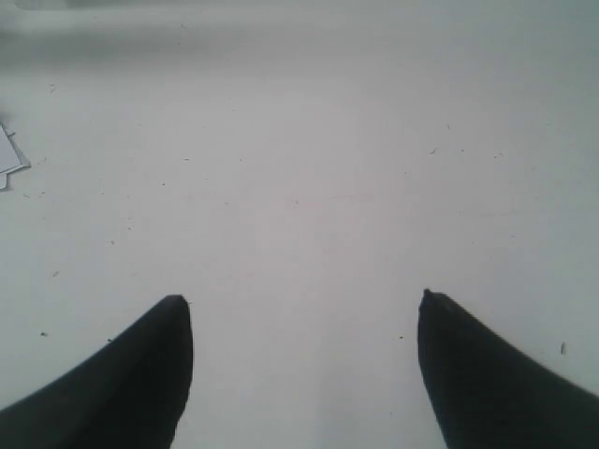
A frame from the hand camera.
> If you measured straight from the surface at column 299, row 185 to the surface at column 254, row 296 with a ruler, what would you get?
Around 10.0 centimeters.
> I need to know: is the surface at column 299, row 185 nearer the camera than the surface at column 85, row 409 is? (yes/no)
no
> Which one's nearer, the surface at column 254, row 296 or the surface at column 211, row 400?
Going with the surface at column 211, row 400.
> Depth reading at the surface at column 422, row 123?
Maybe 40.5 centimeters.
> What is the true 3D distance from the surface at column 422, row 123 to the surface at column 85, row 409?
Looks like 37.8 centimeters.
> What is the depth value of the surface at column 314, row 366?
I'd say 24.8 centimeters.
